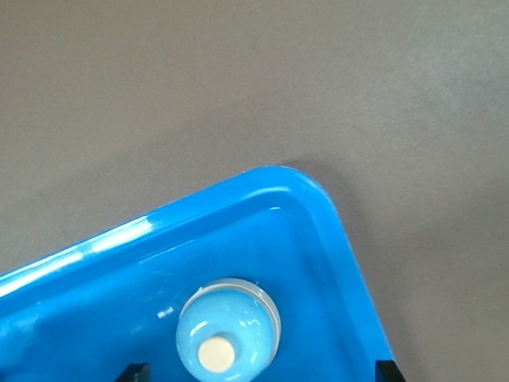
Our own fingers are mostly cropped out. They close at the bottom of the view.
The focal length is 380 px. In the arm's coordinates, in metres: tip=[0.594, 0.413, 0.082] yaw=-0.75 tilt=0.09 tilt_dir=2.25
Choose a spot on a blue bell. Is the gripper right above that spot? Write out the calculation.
Blue bell: at (223, 332)
Going straight down, the gripper lands at: (278, 314)
Error right in the image: about -0.028 m
Error up in the image: about -0.001 m
Image right, in the arm's axes = (cos(yaw), sin(yaw)) = (cos(-0.75), sin(-0.75)) = (0.732, -0.682)
Image up, in the arm's axes = (-sin(yaw), cos(yaw)) = (0.682, 0.732)
Move = error right * image right + error up * image up = -0.028 * (0.732, -0.682) + (-0.001) * (0.682, 0.732) = (-0.021, 0.018) m
Goal = tip + move = (0.594, 0.413) + (-0.021, 0.018) = (0.573, 0.431) m
Length of the move = sqrt((-0.021)^2 + 0.018^2) = 0.028 m
Lined up (within 0.02 m)? 0.028 >= 0.02, so no
